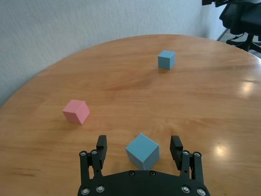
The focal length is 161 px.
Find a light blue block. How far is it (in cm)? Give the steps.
Position in the image: (142, 151)
Edge pixels: (131, 142), (156, 163)
Size in the image = √((156 - 131)² + (163 - 142)²) = 33 px
True size ≈ 4.3 cm
Depth = focal length × true size / size in the image = 161 × 4.3 / 33 = 21.0 cm
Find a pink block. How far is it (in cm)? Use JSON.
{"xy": [76, 111], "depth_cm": 26.9}
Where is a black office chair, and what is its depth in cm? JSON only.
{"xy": [240, 21], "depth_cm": 131.8}
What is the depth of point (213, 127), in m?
0.235
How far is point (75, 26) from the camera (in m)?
0.530
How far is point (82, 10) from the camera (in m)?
0.531
